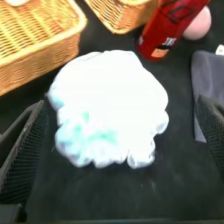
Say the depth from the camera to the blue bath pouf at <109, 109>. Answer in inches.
7.8 inches
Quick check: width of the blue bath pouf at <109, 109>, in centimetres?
12.2 centimetres
